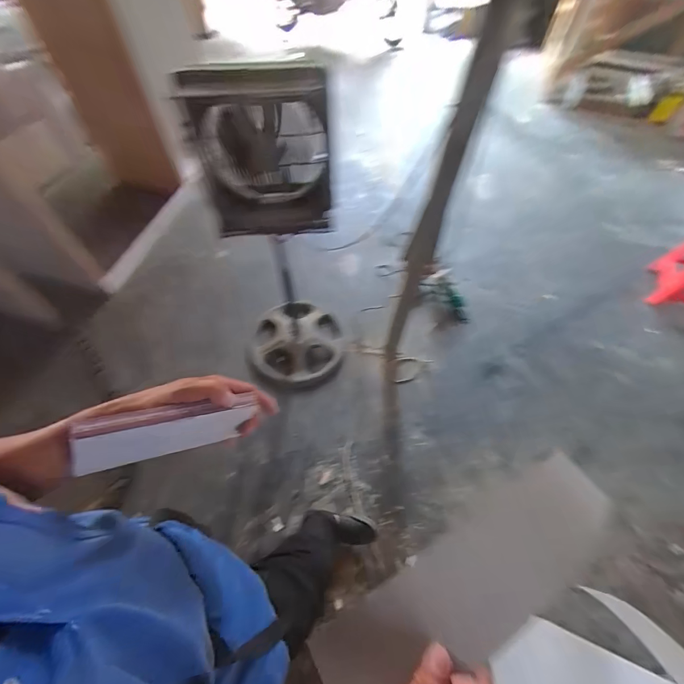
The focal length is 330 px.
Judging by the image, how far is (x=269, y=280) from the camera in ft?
6.352

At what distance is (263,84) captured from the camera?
2.303 ft

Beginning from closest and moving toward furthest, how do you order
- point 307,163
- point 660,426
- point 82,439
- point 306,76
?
point 82,439 → point 306,76 → point 307,163 → point 660,426

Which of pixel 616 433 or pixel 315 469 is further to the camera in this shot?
pixel 616 433

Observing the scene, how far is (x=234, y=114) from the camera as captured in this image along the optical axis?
2.812 ft

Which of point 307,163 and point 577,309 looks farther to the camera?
point 577,309

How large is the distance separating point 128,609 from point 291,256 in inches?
68.29

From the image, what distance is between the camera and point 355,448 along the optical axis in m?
1.386

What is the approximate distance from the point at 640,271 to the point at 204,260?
2.419m

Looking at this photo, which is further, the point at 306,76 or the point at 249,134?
the point at 249,134

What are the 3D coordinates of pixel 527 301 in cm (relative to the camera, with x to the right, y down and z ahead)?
(106.1, -22.9, 187.4)

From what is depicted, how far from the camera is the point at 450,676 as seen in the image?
9.53 inches

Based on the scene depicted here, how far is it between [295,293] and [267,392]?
70.4cm

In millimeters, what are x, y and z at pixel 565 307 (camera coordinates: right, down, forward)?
(1257, -196, 1842)

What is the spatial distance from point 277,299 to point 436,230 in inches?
46.23

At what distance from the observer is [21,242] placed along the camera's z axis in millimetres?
1502

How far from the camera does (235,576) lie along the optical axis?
488 mm

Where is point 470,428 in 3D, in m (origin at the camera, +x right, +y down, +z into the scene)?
(0.539, 0.362, 1.377)

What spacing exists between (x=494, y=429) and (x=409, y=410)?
353 mm

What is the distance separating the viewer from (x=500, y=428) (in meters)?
1.349

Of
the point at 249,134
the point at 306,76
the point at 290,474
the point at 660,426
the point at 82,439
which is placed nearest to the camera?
the point at 82,439

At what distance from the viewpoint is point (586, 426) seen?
4.912 feet

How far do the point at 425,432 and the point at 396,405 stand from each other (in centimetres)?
17.3
